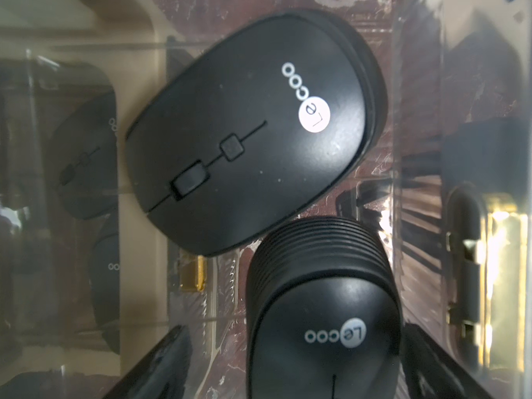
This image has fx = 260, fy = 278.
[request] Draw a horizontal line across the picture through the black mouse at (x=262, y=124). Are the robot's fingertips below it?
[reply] Yes.
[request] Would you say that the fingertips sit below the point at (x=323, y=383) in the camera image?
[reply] No.
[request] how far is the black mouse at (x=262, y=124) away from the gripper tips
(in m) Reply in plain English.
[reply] Straight-line range from the fingertips to the black mouse at (x=262, y=124): 0.071m.
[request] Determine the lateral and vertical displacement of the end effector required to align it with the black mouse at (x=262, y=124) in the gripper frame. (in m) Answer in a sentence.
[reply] The alignment correction needed for the black mouse at (x=262, y=124) in the gripper frame is 0.010m to the left and 0.068m up.
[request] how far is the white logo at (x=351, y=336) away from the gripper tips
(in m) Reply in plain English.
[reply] Straight-line range from the fingertips to the white logo at (x=351, y=336): 0.022m.
